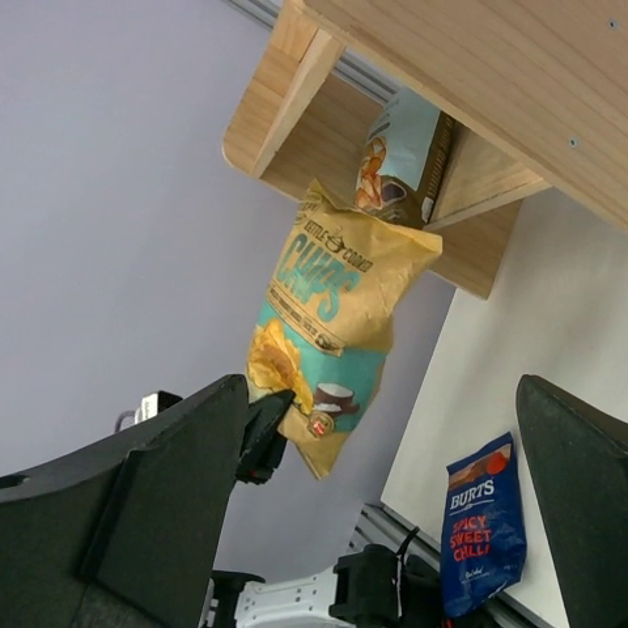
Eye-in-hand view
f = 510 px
(1) Tell me how long the bag at x=483, y=535 is, end to end. Round it.
Solution: 19cm.
(2) how far away is the bag at x=483, y=535 from the camera in this shot
Round it.
Solution: 60cm.
